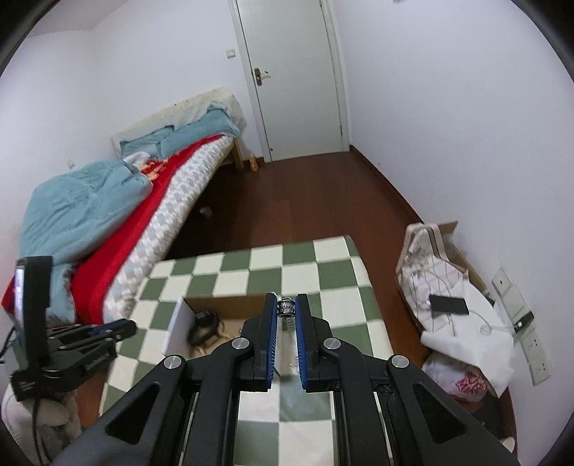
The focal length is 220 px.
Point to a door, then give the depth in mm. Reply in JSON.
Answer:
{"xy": [298, 79], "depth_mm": 1703}

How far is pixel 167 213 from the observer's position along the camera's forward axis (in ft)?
2.629

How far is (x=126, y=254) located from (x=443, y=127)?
4.274 ft

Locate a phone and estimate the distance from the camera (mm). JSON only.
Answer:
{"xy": [448, 305], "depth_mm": 549}

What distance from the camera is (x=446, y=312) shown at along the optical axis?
0.530 metres

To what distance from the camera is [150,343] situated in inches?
14.65

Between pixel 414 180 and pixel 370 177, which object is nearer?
pixel 414 180

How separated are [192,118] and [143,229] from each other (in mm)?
1688

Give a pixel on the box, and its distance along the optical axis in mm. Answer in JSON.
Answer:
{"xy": [176, 326], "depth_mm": 331}

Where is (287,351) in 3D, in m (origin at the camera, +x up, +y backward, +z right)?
(-0.179, -0.337, 0.003)

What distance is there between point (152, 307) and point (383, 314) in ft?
2.681

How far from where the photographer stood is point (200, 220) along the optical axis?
159.3 cm

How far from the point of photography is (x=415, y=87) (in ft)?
2.442

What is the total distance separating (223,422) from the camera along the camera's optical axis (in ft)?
0.126

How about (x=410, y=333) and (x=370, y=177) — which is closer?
(x=410, y=333)

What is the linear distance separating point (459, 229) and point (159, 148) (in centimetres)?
235.4

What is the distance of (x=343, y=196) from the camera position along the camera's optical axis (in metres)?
1.521

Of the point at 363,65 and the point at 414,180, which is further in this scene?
the point at 363,65

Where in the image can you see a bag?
(466, 384)

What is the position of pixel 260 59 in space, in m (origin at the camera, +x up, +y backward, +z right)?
(1.756, -1.549, -0.242)

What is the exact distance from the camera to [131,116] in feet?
5.706
